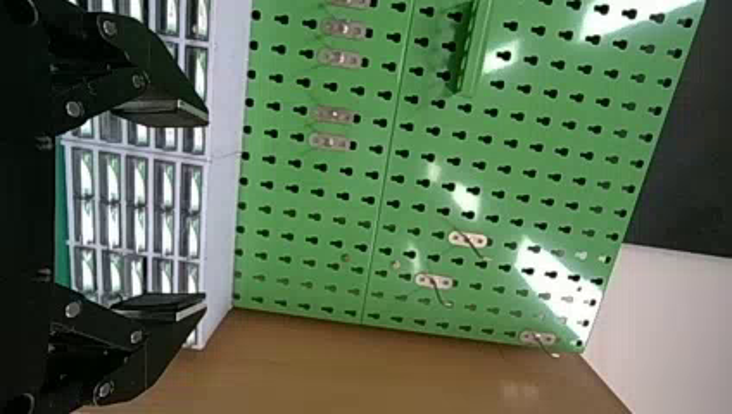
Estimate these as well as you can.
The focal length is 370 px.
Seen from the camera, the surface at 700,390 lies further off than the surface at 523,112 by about 13.4 inches.
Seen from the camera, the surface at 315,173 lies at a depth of 33.8 inches.
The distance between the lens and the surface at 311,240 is 36.2 inches.
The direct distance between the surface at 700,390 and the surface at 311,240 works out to 51.1 inches.
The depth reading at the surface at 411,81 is 31.6 inches.
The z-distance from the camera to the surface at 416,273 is 36.3 inches.
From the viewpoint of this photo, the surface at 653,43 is 30.5 inches away.
